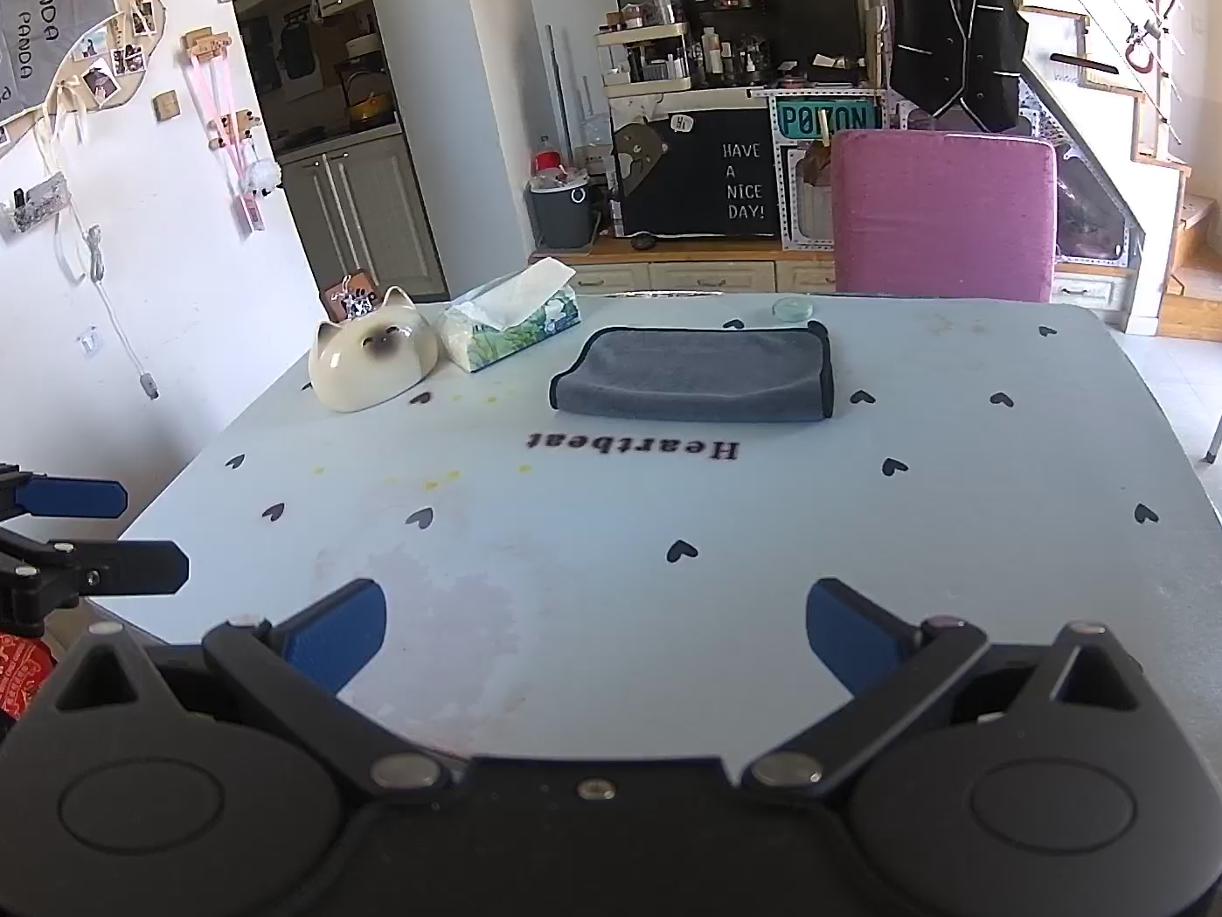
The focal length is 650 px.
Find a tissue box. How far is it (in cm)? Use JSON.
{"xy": [473, 343], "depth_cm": 79.4}
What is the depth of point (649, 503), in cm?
57.0
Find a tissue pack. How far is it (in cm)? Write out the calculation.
Location: (507, 316)
Edge pixels: (444, 344), (570, 286)
Size in the image = sqrt((570 - 444)**2 + (344 - 286)**2) = 139 px
True size ~ 18.0 cm
Depth = focal length * true size / size in the image = 650 * 18.0 / 139 = 84.2 cm
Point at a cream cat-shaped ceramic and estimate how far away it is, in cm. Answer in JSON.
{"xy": [371, 358], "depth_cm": 76.6}
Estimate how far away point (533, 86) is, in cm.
247.5
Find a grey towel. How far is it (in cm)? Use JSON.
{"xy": [638, 374], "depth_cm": 73.1}
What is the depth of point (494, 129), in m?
2.276
